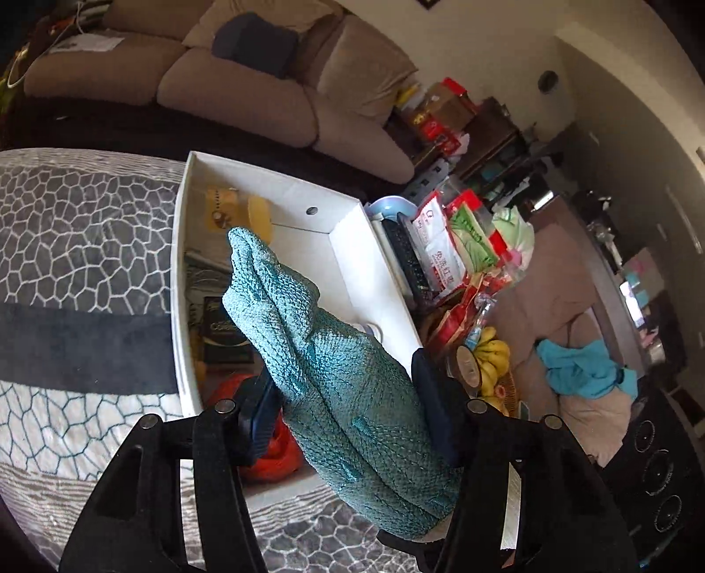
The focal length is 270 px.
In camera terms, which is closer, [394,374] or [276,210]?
[394,374]

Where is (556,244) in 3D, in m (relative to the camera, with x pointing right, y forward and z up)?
(1.271, 1.314, 0.245)

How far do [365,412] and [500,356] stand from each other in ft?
1.882

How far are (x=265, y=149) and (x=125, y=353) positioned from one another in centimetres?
89.4

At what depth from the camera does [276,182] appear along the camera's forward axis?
1.239ft

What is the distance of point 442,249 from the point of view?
0.496m

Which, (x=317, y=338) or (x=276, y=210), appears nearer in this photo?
(x=317, y=338)

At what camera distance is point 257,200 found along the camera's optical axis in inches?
14.71

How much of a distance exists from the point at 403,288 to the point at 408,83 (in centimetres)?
178.6

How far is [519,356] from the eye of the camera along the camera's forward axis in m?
1.045

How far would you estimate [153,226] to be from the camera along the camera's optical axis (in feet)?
1.002

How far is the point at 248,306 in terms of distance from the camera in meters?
0.104

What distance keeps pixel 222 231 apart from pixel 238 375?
0.600ft

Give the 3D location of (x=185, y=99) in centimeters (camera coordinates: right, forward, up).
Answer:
(-51.6, 58.4, 57.6)

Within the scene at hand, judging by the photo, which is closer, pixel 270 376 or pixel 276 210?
pixel 270 376

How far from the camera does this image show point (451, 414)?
7.5cm

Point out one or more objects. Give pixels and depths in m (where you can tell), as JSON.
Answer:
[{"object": "white box", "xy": [181, 282], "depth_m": 0.200}, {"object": "patterned blanket", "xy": [84, 229]}, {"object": "teal knitted sock", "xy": [348, 388], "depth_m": 0.094}]

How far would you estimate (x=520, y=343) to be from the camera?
44.20 inches
